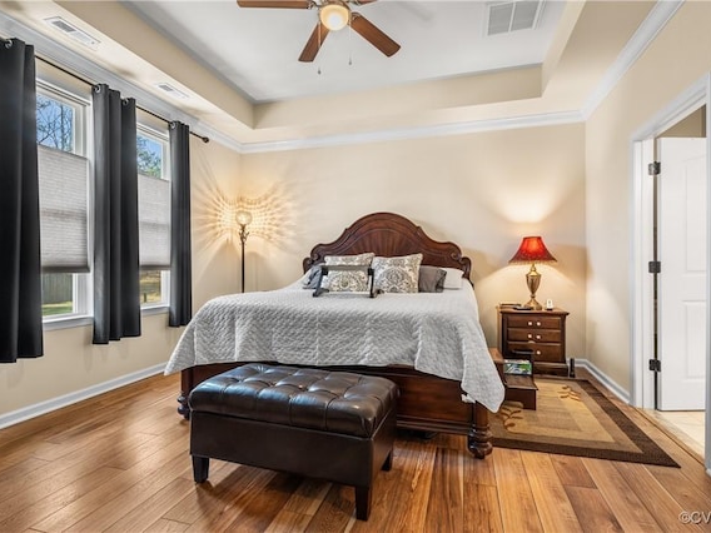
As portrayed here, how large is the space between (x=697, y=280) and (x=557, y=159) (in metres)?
1.88

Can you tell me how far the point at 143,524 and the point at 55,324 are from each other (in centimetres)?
190

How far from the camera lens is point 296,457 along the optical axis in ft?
5.50

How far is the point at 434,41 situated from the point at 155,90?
2.58m

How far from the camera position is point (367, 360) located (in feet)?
7.37

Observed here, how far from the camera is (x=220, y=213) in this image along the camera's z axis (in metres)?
4.71

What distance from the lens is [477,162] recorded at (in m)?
4.23

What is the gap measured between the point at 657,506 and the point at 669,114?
2.22m

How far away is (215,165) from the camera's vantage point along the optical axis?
15.1 feet

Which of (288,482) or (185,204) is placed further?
(185,204)

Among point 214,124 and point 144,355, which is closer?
point 144,355

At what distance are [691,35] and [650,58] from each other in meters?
0.48

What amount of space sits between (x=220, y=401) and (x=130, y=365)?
2.18 m

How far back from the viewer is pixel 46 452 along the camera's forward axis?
216 centimetres

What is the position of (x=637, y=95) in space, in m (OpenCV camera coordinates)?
(2.07, -1.25, 2.74)

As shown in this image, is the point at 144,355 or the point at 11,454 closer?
the point at 11,454

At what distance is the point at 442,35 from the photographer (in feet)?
10.2

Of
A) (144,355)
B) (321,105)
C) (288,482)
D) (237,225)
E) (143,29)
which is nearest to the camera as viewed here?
(288,482)

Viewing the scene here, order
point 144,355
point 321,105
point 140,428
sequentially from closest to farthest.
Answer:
point 140,428 → point 144,355 → point 321,105

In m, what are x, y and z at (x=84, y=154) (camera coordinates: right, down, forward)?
(-2.17, -0.90, 3.01)

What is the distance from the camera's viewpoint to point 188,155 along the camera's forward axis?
13.0 feet

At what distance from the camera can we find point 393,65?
11.8ft

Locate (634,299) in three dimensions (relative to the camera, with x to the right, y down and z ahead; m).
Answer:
(2.08, 0.25, 2.79)
